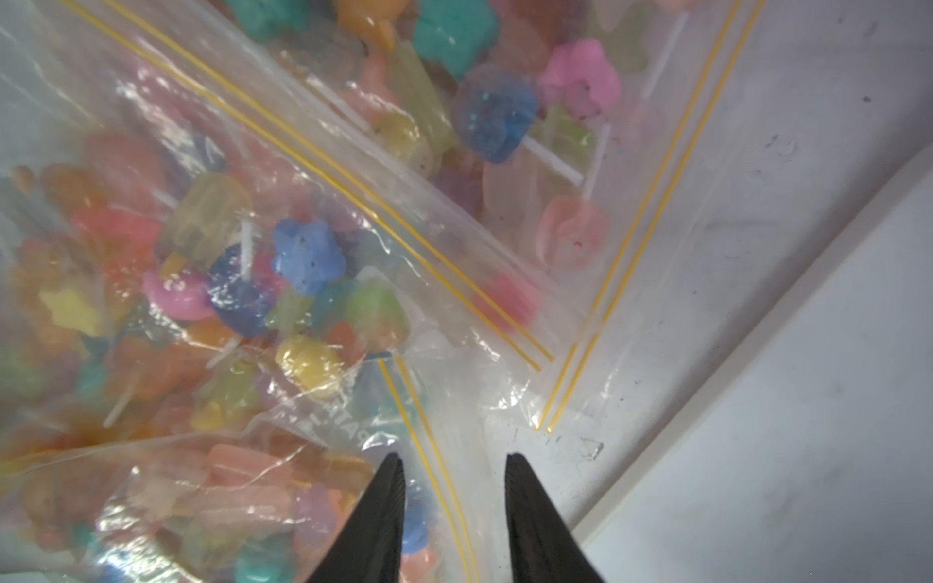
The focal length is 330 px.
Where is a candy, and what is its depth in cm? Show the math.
Pixel: (307, 256)
Edges: (278, 274), (333, 232)
Span in pixels = √((333 - 278)² + (274 - 232)²) = 69 px
Real span ≈ 2.2 cm
Depth = focal length · real span / span in pixels = 330 · 2.2 / 69 = 10.5 cm
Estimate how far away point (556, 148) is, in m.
0.091
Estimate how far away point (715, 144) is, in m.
0.101
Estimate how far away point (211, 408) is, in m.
0.112
